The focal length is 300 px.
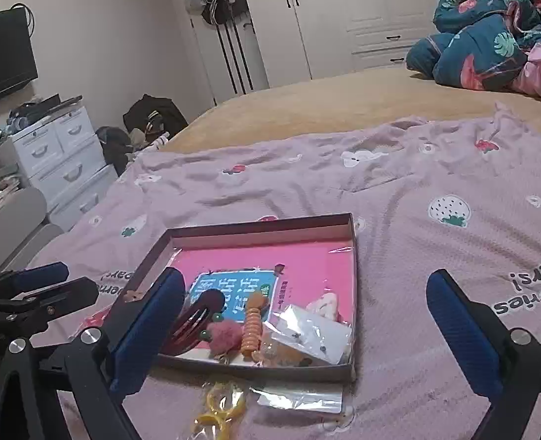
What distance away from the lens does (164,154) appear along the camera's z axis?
925 mm

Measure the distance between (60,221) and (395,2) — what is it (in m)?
2.870

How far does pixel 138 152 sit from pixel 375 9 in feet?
7.204

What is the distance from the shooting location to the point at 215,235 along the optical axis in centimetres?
47.3

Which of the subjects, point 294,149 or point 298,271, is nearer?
point 298,271

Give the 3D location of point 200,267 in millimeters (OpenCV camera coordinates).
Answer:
(-106, 73, 447)

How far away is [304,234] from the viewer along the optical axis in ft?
1.410

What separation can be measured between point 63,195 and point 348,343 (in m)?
1.573

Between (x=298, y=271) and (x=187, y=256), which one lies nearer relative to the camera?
(x=298, y=271)

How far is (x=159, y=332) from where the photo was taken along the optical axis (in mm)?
93

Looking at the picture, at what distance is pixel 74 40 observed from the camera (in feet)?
5.164

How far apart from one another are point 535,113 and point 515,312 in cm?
71.1

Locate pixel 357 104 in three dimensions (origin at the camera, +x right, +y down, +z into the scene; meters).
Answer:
(0.302, -0.404, 0.982)

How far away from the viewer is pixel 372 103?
0.948 meters

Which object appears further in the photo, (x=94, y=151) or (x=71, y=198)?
(x=94, y=151)

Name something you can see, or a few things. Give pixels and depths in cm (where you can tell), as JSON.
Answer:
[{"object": "yellow rings", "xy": [217, 412]}, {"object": "flat clear packet", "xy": [299, 400]}, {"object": "box", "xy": [259, 225], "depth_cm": 44.6}, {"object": "crumpled quilt", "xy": [521, 47], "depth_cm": 61.1}]

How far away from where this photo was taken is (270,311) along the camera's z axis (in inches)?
13.47

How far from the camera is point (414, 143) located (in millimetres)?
567
